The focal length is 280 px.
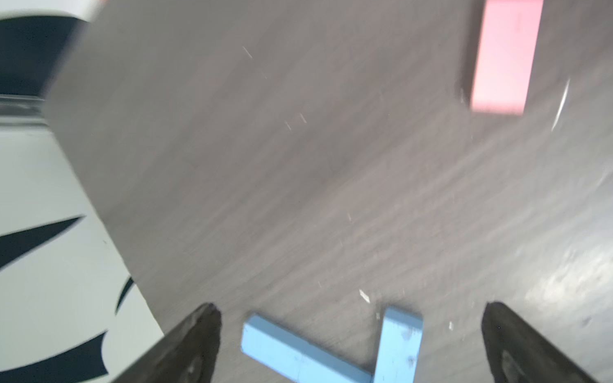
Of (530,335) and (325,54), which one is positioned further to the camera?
(325,54)

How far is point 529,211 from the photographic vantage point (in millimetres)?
161

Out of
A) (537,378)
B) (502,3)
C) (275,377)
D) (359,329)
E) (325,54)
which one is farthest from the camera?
(275,377)

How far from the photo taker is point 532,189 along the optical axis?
0.517 feet

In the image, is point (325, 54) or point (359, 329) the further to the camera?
point (359, 329)

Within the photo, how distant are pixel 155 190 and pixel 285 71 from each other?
19.6 cm

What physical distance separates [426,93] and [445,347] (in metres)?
0.178

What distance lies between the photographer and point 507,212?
0.547ft

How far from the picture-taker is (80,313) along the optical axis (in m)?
0.381

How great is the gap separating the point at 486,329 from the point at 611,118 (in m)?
0.145

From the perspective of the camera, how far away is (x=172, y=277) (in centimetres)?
33.3

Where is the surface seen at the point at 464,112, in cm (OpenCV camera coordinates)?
(10.6, -4.9, 16.7)

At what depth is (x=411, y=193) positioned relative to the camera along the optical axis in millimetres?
194

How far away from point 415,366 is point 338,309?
0.070 meters

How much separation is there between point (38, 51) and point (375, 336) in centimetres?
47.8

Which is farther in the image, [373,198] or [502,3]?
[373,198]

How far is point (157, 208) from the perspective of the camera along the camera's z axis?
0.326 metres

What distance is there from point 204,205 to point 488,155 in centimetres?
25.6

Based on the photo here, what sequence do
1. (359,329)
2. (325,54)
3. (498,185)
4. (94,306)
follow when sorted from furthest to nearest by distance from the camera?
(94,306) → (359,329) → (325,54) → (498,185)

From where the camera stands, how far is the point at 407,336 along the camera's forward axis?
0.662 feet

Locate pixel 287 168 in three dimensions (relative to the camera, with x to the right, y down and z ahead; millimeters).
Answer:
(-14, -19, 240)

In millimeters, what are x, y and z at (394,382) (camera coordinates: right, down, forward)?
(68, 134, 213)

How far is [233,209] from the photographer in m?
0.276
